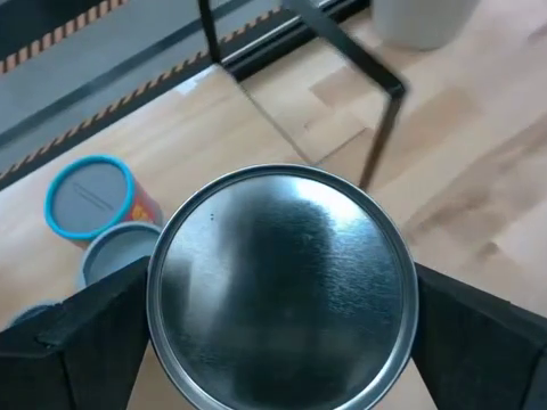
Is the tool tip left of the blue-rimmed can at pixel (x=89, y=199)? Write 1 for yes and 0 for no. 0
In the direction the gripper is pointing, how far off is the blue-rimmed can at pixel (x=89, y=199)? Roughly is fine. Spell it out. fourteen centimetres
